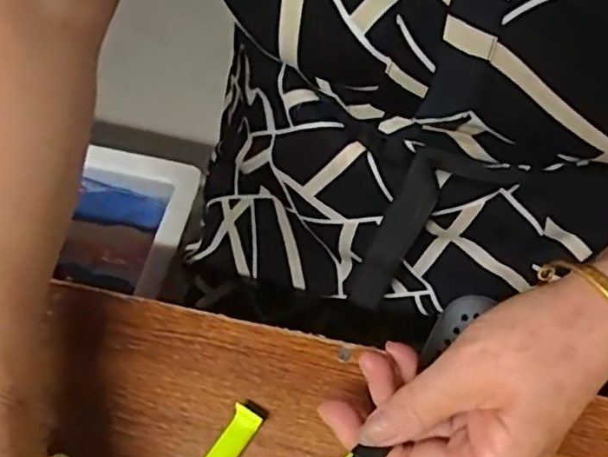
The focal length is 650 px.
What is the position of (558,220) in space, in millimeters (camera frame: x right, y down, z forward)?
(158, -5, 394)

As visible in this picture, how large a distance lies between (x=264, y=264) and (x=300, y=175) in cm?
9.7

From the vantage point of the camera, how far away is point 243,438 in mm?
343

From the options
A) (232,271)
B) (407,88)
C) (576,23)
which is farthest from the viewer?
(232,271)

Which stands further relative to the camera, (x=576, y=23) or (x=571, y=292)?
(x=571, y=292)

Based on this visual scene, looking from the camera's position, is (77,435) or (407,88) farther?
(77,435)

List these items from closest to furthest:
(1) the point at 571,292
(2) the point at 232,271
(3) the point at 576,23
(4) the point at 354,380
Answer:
(3) the point at 576,23 → (1) the point at 571,292 → (4) the point at 354,380 → (2) the point at 232,271

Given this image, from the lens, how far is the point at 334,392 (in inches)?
13.70

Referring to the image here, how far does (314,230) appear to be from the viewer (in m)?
0.48

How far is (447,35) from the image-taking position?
255 mm

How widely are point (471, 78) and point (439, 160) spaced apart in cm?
12.0

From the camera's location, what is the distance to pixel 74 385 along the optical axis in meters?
0.38

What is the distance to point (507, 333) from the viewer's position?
0.26m

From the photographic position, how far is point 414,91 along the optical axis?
0.29 meters

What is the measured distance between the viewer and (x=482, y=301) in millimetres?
317

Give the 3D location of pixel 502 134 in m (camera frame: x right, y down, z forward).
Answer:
(0.090, -0.042, 0.293)

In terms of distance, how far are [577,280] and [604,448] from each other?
11.2 cm

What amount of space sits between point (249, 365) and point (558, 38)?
22.7cm

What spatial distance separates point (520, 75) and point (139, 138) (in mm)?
452

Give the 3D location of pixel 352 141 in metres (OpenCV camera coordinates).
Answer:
(0.031, -0.053, 0.415)

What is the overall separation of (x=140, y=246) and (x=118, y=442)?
0.38 m

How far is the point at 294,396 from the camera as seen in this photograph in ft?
1.15

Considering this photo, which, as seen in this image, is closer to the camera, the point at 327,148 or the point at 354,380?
the point at 354,380
